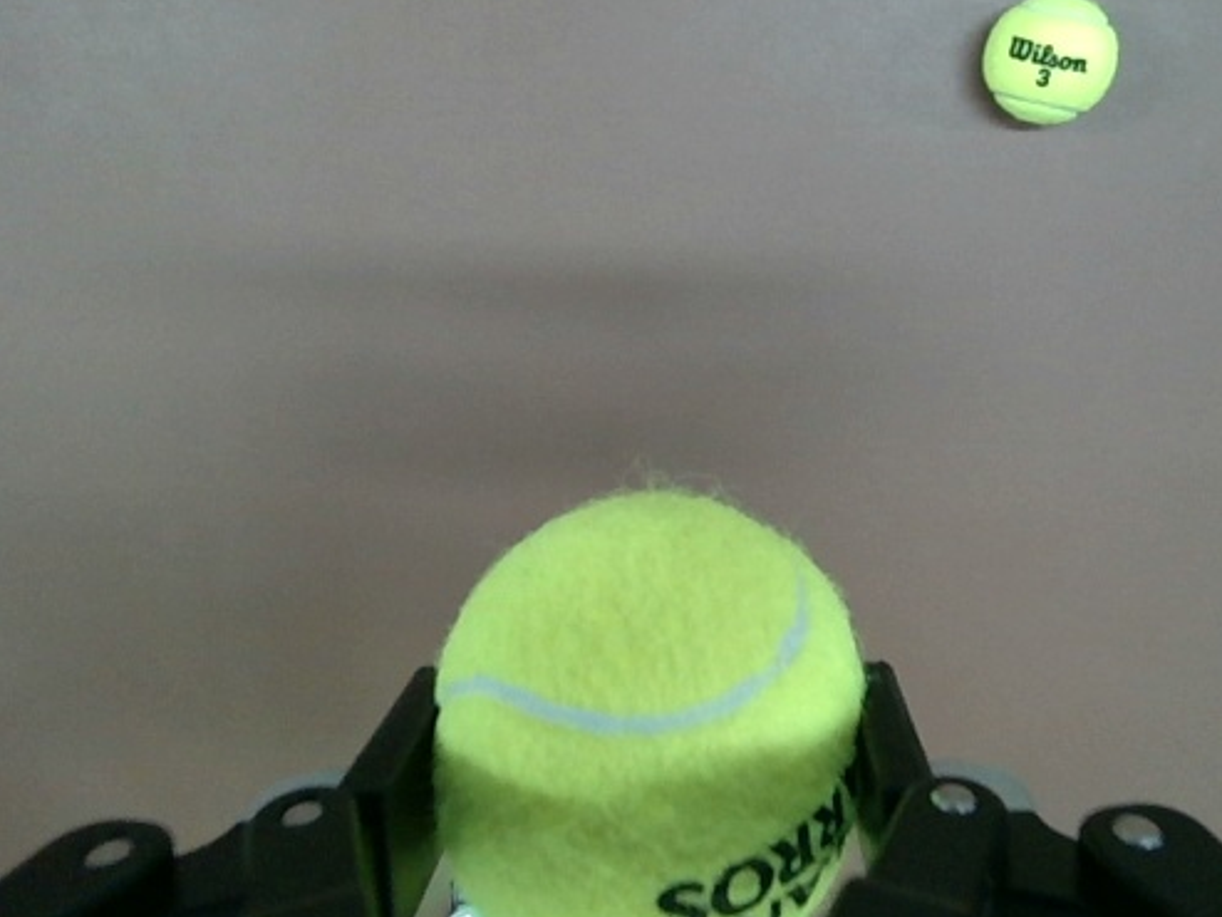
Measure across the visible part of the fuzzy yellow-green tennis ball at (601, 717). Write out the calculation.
Actual size ≈ 5.6 cm
Edge pixels: (439, 717), (858, 717)
Size in the image = 858 - 439 = 419 px
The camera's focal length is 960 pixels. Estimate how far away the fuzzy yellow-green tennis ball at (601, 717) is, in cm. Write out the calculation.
Distance from the camera = focal length × actual size / size in the image = 960 × 5.6 / 419 = 12.8 cm
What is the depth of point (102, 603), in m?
0.678
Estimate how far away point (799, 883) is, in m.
0.121
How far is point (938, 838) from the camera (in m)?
0.105
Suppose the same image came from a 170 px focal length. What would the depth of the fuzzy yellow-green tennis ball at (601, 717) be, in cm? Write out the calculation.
Distance from the camera = focal length × actual size / size in the image = 170 × 5.6 / 419 = 2.3 cm
